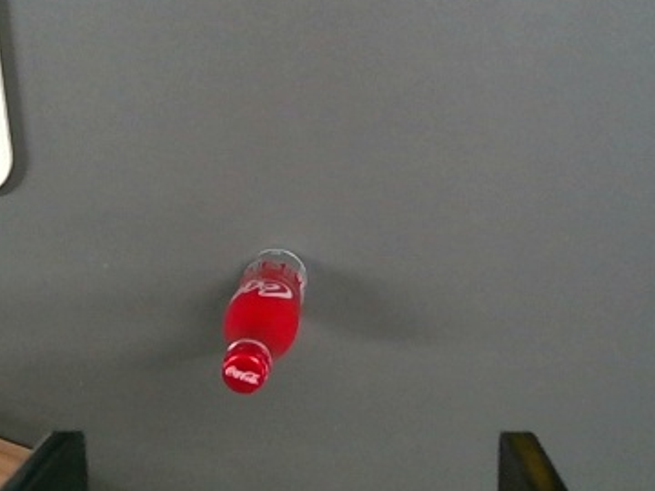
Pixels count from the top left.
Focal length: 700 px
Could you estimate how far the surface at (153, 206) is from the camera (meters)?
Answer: It's 0.593 m away.
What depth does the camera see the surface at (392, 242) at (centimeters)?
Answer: It's 59.9 cm away.
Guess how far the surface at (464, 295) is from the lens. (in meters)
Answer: I'd say 0.610 m.
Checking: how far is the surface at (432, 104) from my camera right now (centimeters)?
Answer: 56.9 cm or so.
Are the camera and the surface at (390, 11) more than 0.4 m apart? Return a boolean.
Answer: True
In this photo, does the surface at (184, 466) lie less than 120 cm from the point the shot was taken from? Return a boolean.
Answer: True
